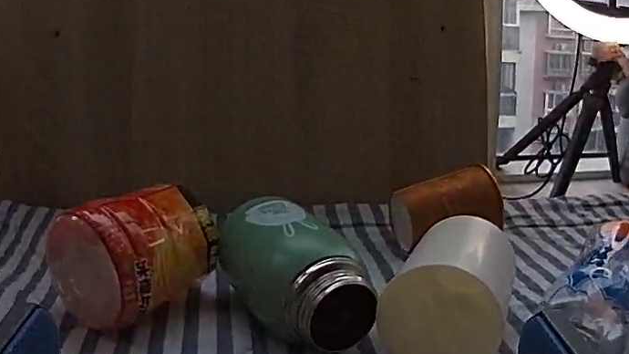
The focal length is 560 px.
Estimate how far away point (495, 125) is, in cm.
69.1
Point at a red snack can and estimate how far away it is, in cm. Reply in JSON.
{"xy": [128, 265], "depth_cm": 32.3}
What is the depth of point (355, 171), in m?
0.584
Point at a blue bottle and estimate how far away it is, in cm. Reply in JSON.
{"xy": [603, 278], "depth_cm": 27.5}
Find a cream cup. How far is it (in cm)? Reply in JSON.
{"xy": [448, 301], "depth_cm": 28.8}
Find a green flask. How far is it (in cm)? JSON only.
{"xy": [297, 278], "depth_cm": 31.3}
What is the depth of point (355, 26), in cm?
57.5
